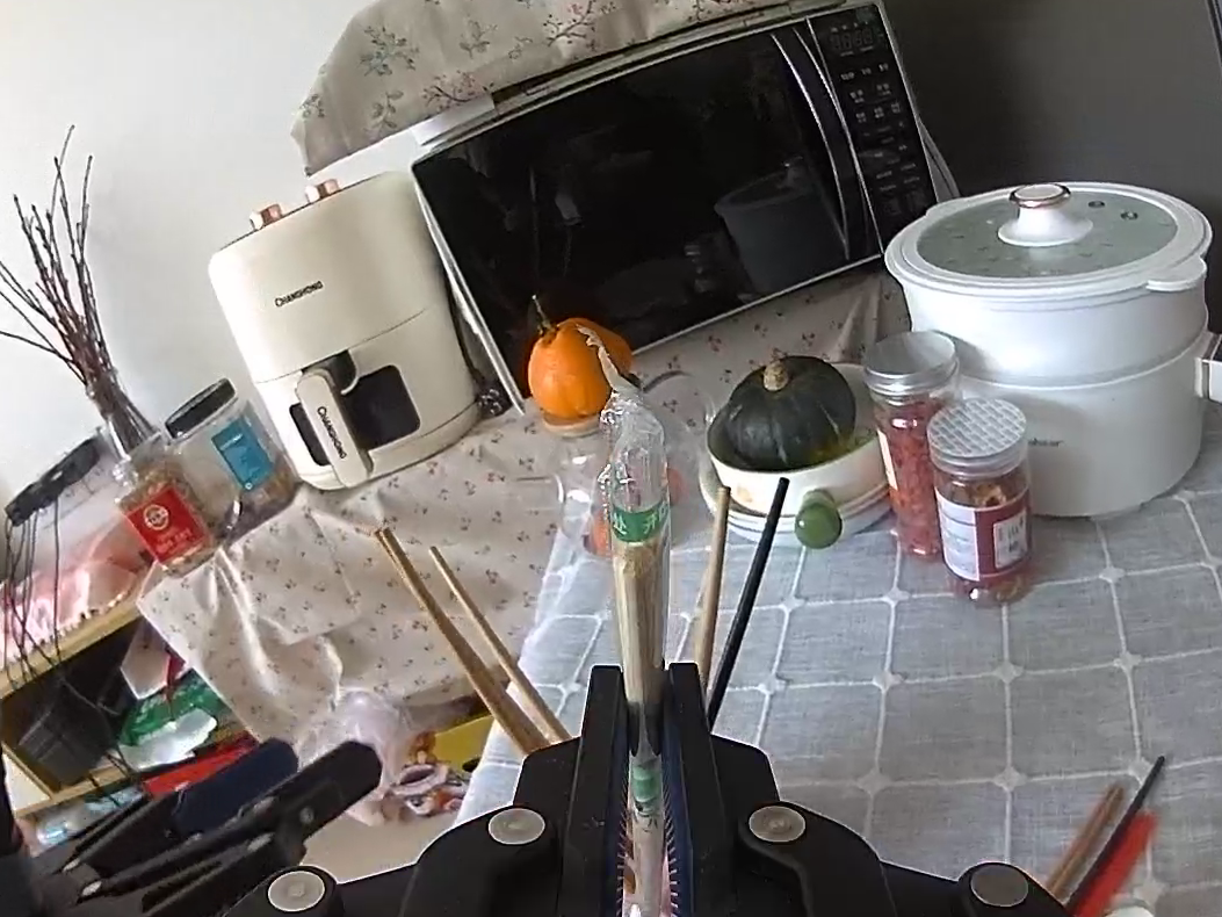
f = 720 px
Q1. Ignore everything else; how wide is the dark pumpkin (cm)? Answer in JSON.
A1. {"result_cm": 10.3}

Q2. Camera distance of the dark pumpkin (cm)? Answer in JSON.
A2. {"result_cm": 49.8}

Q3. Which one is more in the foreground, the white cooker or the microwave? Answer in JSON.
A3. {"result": "white cooker"}

